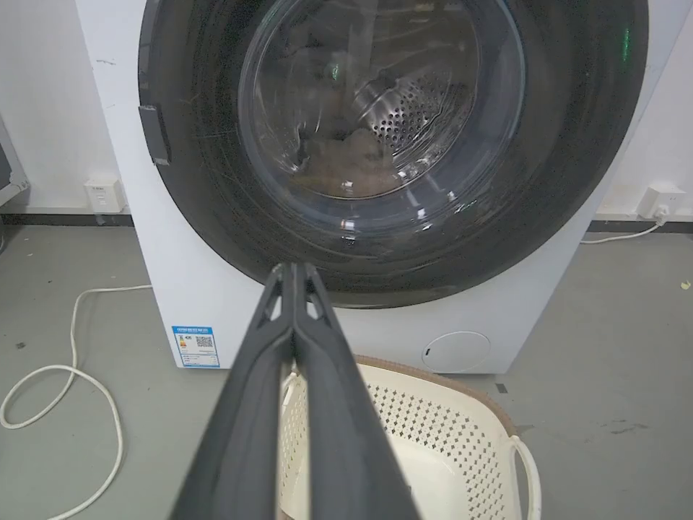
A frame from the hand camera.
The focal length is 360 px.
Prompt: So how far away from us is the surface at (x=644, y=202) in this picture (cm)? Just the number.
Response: 115.0

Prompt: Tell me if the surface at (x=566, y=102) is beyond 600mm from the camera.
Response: no

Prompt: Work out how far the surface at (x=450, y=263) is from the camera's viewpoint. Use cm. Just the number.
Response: 45.9

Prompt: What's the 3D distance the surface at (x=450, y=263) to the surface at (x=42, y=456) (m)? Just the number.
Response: 0.693

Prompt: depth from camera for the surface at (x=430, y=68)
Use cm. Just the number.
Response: 39.2

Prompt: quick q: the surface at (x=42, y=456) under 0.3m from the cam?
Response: no

